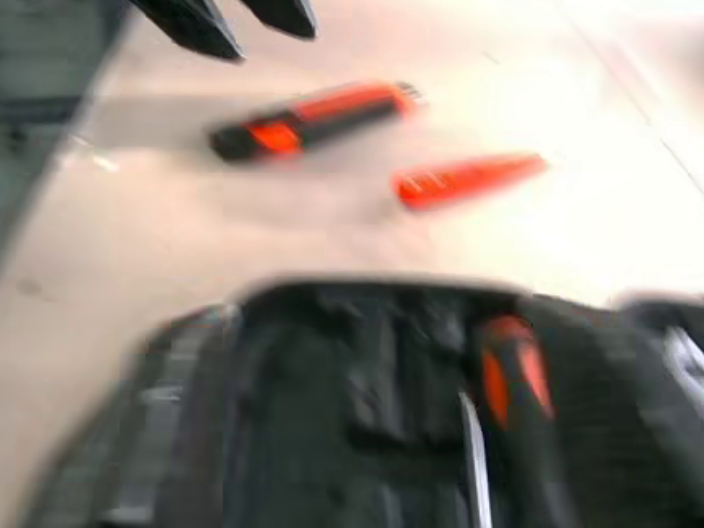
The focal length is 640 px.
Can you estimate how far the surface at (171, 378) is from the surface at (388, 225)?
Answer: I'd say 0.265 meters.
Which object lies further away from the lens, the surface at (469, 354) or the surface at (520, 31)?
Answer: The surface at (520, 31) is the more distant one.
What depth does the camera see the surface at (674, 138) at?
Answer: The depth is 0.423 meters.
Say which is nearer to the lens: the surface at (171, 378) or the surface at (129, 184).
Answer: Pretty sure it's the surface at (171, 378).
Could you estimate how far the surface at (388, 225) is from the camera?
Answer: 0.332 meters or so.
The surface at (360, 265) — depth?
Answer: About 0.307 meters from the camera.
